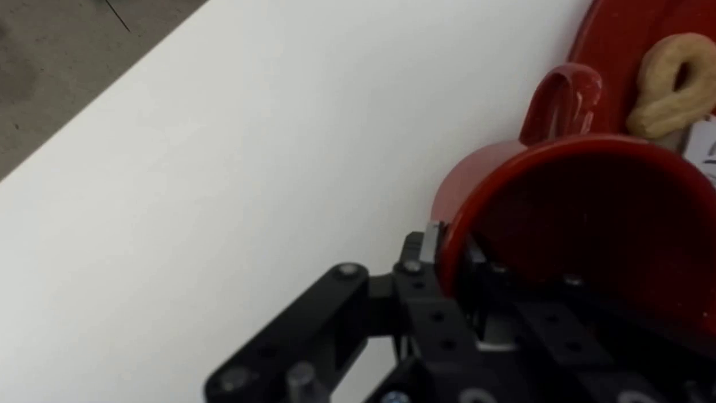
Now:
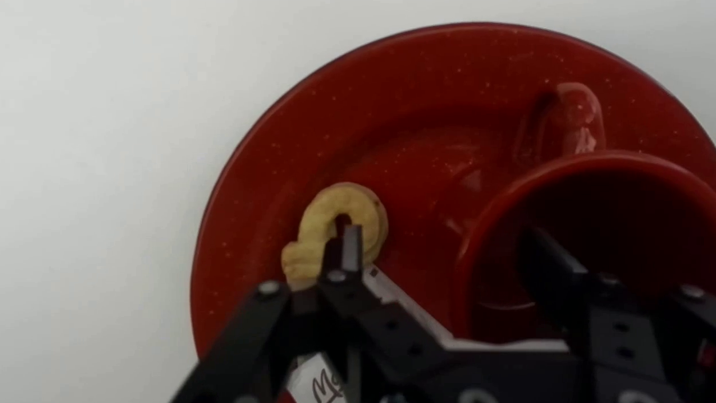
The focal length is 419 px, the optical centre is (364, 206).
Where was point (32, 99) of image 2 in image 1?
[362, 59]
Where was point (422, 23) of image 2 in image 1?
out of view
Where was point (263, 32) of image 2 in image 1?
out of view
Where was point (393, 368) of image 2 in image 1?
on the gripper
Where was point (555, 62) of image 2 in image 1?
out of view
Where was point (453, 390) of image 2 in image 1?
on the gripper
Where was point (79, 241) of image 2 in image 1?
[424, 174]
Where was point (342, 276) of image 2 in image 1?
on the gripper
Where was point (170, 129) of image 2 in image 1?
[488, 43]
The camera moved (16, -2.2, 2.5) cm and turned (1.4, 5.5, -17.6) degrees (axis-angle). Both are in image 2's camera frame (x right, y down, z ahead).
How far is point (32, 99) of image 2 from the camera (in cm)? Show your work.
Match in image 1: (362, 59)
Lens distortion: small
Without the rotation = (362, 59) rotated by (-1.4, -5.5, 17.6) degrees = (365, 70)
Parallax in x = 365 - 32 = 333 px
Pixels from centre = 365 - 364 = 1 px
Depth = (focal length * move right - pixels from centre * move ahead) / parallax = (419 * 16 - 1 * 2.5) / 333 = (6704 - 2.5) / 333 = 6701.5 / 333 = 20.1 cm
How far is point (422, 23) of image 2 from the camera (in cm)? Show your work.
Match in image 1: out of view, so can't triangulate
Estimated depth ≈ 19.2 cm
